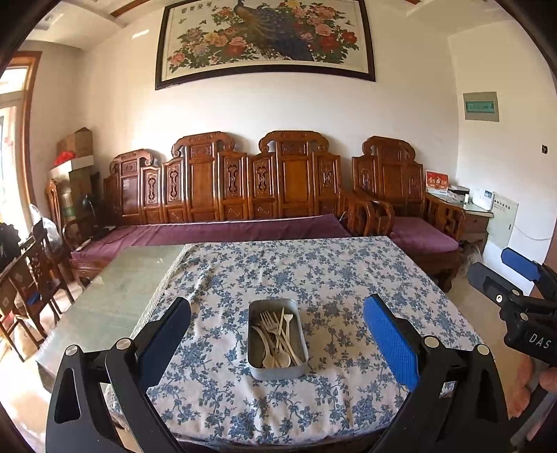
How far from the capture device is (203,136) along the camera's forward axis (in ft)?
4.884

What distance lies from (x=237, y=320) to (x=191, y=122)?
5.090 feet

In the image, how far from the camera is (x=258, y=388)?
0.344 metres

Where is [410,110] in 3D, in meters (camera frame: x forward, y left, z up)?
(1.436, -1.165, 1.045)

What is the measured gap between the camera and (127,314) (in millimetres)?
511

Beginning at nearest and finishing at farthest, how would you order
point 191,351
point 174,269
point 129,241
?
point 191,351 < point 174,269 < point 129,241

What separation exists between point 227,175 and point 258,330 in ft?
4.259

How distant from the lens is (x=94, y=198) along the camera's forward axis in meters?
1.377

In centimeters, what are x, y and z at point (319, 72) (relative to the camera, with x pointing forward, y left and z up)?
(135.2, -31.7, 120.7)

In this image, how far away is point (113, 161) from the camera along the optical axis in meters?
1.482

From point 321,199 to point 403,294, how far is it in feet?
3.581

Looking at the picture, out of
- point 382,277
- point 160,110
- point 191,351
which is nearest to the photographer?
point 191,351

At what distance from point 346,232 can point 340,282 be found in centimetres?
68.5

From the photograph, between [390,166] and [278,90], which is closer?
[278,90]

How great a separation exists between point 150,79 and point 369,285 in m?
2.144

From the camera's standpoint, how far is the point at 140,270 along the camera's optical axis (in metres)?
0.747

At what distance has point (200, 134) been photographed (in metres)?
1.486

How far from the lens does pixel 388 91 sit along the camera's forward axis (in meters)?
1.390

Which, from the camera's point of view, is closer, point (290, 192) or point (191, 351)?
point (191, 351)

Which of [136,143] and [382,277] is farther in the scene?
[136,143]

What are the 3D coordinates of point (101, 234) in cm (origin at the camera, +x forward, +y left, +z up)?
(134.6, 147.7, -4.7)

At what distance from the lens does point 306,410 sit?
0.959 feet

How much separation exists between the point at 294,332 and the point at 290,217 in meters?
1.169
